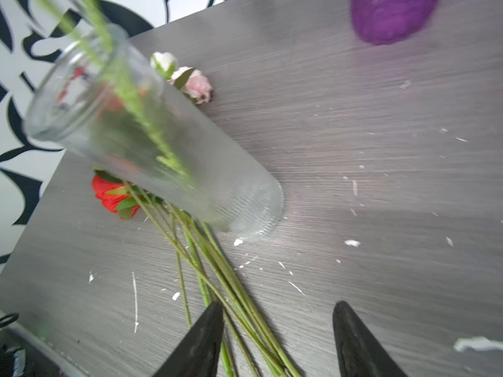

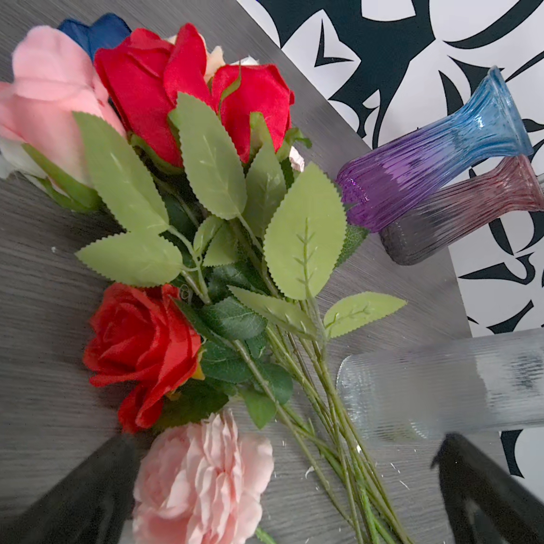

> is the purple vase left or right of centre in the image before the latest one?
Right.
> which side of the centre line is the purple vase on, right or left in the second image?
Right.
